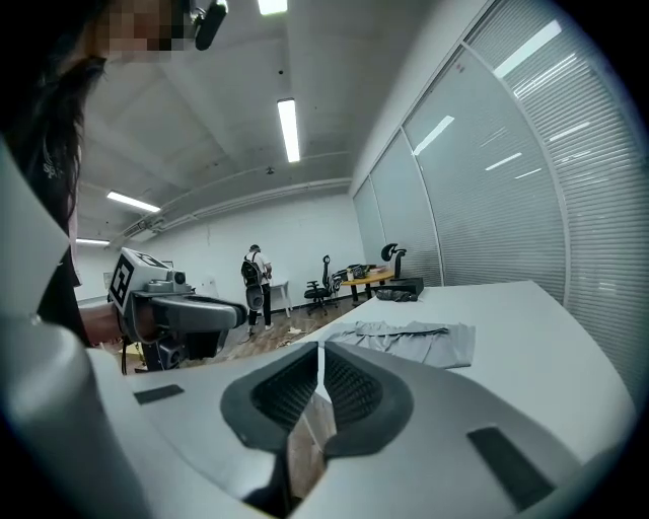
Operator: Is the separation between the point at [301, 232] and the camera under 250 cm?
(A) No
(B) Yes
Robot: A
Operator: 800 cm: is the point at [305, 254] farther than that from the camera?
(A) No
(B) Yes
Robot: A
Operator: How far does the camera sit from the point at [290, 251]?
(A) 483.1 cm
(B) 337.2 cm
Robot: B
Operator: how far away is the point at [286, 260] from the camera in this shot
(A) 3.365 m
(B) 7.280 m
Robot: A
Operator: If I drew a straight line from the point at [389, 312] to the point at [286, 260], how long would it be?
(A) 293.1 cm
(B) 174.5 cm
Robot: A
